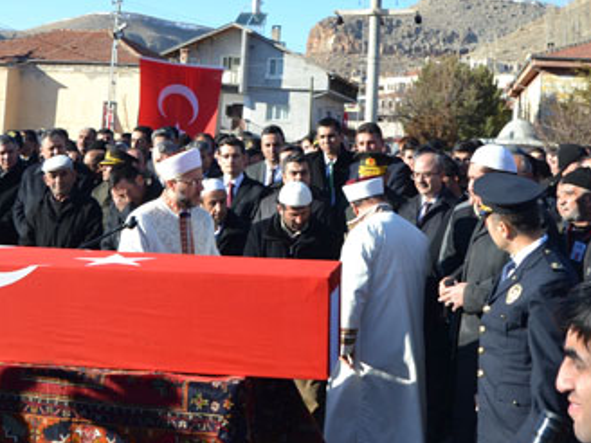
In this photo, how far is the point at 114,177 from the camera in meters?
5.88

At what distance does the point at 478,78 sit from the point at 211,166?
4347cm

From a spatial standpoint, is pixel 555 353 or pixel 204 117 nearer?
pixel 555 353

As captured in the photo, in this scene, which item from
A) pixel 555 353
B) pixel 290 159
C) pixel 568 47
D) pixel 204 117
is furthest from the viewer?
pixel 568 47

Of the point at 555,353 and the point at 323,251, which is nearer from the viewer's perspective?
the point at 555,353

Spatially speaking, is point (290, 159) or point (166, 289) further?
point (290, 159)

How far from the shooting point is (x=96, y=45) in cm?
5016

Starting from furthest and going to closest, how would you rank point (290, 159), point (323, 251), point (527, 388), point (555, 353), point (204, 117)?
1. point (204, 117)
2. point (290, 159)
3. point (323, 251)
4. point (527, 388)
5. point (555, 353)

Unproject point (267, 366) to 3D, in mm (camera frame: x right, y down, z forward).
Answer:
(-121, 614, 3501)

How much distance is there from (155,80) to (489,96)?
4184 centimetres

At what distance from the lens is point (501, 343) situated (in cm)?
390

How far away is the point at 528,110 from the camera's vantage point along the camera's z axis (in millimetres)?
48220

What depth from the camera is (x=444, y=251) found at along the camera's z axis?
5.98 m

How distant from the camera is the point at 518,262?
3829mm

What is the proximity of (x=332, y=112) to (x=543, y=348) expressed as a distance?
55608 millimetres

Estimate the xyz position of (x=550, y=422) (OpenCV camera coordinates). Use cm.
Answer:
(89, 70, 297)

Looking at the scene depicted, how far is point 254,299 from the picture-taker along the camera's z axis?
3.45 metres

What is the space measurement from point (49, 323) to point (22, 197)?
15.9 feet

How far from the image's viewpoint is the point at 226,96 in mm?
51096

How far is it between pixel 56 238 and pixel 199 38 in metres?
45.9

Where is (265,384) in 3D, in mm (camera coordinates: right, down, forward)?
(-156, 838, 4254)

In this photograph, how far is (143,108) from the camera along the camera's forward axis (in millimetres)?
11906

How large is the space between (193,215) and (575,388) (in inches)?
138
